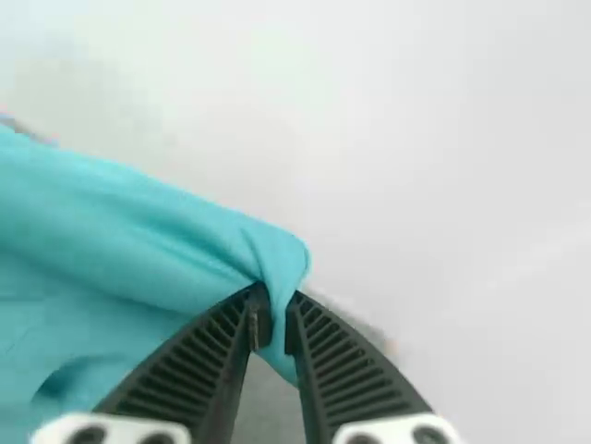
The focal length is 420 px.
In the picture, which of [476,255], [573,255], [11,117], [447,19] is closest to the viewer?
[447,19]

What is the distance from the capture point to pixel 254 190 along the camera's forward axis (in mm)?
550

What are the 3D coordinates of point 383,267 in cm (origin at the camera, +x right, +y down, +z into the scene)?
(12.2, 7.0, 64.0)

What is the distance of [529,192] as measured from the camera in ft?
1.772

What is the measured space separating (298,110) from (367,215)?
0.572 ft

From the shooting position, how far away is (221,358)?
0.314 feet

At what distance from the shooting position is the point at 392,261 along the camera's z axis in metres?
0.629

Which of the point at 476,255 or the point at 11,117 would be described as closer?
the point at 11,117

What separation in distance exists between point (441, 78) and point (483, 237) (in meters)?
0.245

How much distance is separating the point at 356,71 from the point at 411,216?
0.213 meters

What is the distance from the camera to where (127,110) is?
48.1 cm

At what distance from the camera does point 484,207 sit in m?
0.553

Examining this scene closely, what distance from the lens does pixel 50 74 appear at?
0.455 meters

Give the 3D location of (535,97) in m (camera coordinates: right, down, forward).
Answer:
(0.256, -0.139, 0.464)

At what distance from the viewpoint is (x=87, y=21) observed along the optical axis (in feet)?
1.393

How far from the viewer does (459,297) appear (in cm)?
65.5

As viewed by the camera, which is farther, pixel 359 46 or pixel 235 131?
pixel 235 131

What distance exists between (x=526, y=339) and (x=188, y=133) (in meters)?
0.500

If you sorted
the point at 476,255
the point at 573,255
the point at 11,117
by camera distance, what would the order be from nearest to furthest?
the point at 11,117
the point at 573,255
the point at 476,255

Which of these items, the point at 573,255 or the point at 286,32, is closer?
the point at 286,32

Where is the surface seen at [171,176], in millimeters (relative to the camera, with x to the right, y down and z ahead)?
(-173, -60, 540)

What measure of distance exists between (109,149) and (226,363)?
490 mm

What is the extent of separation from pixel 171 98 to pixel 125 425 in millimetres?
457
